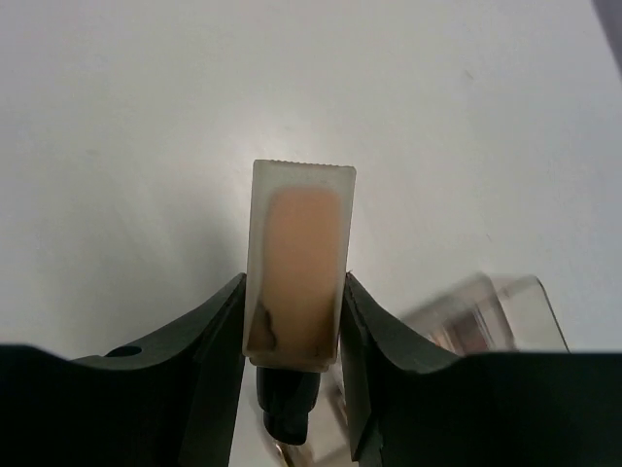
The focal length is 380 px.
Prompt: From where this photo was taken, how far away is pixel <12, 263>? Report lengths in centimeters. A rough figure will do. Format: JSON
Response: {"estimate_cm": 27}

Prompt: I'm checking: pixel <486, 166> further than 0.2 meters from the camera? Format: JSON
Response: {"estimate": true}

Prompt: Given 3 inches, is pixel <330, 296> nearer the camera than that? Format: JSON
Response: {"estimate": false}

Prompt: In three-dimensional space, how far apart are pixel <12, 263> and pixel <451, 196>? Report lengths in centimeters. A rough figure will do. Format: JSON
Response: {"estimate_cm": 35}

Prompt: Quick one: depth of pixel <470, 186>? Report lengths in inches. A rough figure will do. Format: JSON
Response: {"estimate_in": 14}

